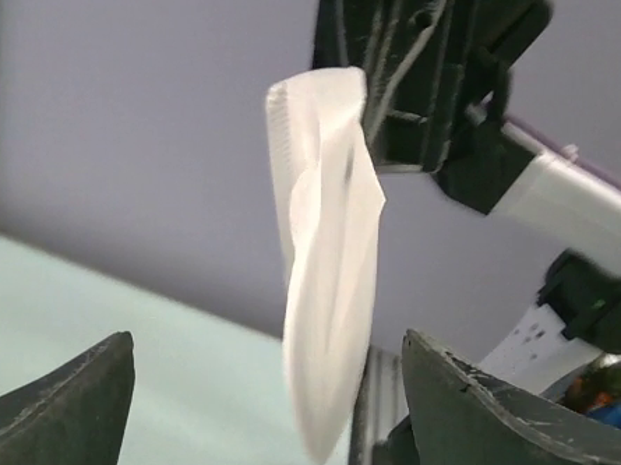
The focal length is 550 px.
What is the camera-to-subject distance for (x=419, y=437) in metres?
0.132

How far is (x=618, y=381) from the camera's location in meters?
0.911

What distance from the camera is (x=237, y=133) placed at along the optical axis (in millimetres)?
821

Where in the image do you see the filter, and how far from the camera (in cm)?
[328,253], 12.9 cm

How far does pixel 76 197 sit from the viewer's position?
0.905m

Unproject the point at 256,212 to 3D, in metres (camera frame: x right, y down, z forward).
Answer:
(-0.088, -0.030, 0.875)

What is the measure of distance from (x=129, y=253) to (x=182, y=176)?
186 mm

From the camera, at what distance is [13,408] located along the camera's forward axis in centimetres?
8.7

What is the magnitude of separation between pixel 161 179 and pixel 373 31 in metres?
0.691

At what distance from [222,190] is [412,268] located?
327 millimetres

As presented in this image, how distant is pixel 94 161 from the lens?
0.872 metres

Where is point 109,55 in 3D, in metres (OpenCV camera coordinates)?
(-0.292, -0.256, 0.793)

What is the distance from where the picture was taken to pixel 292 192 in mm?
137

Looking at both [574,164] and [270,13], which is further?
[270,13]

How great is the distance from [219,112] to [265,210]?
6.51 inches

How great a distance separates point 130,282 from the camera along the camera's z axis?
3.136 ft

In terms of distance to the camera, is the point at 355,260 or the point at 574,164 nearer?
the point at 355,260

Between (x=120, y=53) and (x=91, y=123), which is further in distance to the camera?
(x=91, y=123)
